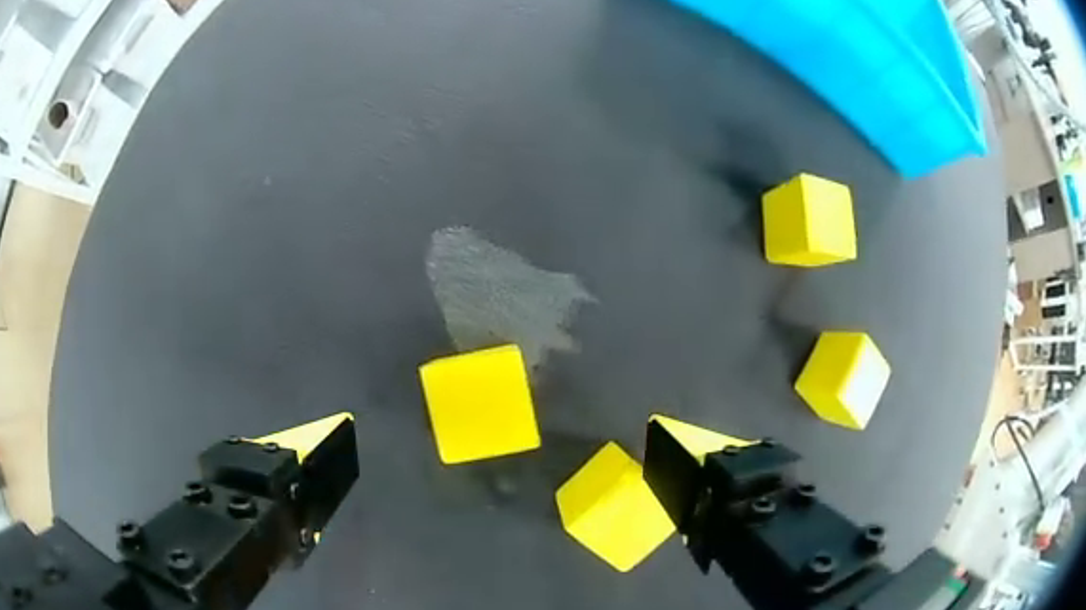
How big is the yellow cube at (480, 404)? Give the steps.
Actual span ≈ 3.0 cm
Edge pixels: (430, 415), (529, 395)
Apparent span = √((529 − 430)² + (415 − 395)²) = 101 px
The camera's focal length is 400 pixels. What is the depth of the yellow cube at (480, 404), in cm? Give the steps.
Distance from the camera = focal length × actual span ÷ apparent span = 400 × 3.0 ÷ 101 = 11.9 cm
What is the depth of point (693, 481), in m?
0.075
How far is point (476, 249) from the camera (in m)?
0.145
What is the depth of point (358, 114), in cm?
15.3
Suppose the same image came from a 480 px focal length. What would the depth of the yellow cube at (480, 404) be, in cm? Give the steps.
Distance from the camera = focal length × actual span ÷ apparent span = 480 × 3.0 ÷ 101 = 14.3 cm
